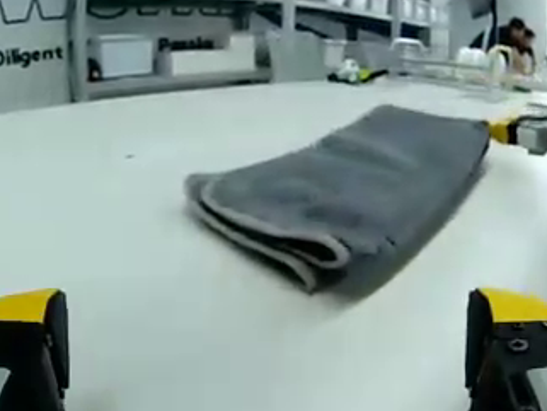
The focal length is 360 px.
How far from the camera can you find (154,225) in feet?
0.904

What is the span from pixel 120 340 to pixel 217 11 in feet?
10.049

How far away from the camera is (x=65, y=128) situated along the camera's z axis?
0.596m

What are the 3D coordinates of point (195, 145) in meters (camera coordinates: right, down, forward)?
(-0.109, -0.081, 0.491)

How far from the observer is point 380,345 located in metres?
0.164

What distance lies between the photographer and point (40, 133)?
55.4 cm

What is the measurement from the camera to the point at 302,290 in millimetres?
208

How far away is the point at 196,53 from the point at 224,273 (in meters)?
2.387

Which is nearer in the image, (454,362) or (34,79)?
(454,362)

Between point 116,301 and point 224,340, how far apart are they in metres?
0.068

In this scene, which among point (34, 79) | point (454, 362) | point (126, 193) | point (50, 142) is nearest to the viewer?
point (454, 362)

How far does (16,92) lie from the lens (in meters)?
1.956

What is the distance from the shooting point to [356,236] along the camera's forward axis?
0.209 m

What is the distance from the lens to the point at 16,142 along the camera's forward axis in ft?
1.620

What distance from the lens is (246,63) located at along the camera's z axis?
2565 mm

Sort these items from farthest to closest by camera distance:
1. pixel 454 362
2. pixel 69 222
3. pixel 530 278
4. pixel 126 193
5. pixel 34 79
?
pixel 34 79, pixel 126 193, pixel 69 222, pixel 530 278, pixel 454 362

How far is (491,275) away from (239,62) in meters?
2.605

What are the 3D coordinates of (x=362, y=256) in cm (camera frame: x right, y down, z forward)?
(5.0, 3.0, 19.9)

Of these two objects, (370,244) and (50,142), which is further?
(50,142)

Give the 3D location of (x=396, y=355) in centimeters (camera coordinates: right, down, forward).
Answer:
(5.8, 7.4, 15.7)

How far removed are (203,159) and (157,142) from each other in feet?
0.380

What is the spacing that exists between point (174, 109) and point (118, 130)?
0.672ft

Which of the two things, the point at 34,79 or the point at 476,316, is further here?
the point at 34,79
